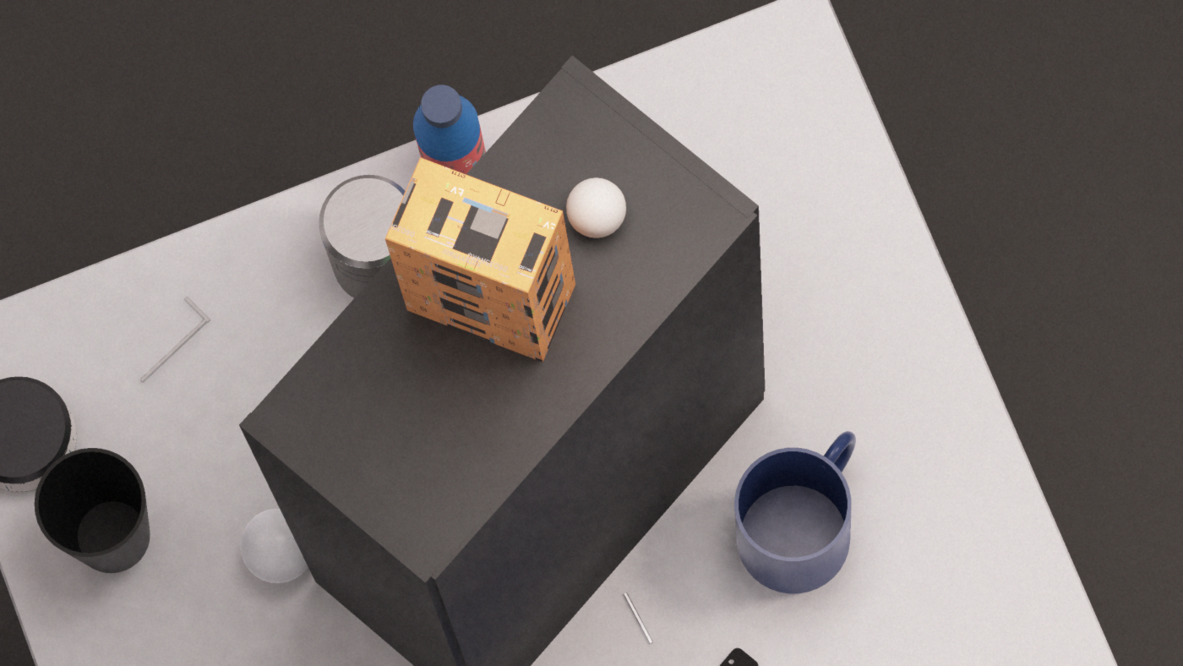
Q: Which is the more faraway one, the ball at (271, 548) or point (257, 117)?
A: point (257, 117)
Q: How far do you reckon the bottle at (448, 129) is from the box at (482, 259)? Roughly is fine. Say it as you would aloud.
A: fifty-seven centimetres
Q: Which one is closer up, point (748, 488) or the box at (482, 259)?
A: the box at (482, 259)
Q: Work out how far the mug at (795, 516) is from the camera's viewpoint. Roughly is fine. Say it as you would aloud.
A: three hundred forty-five centimetres
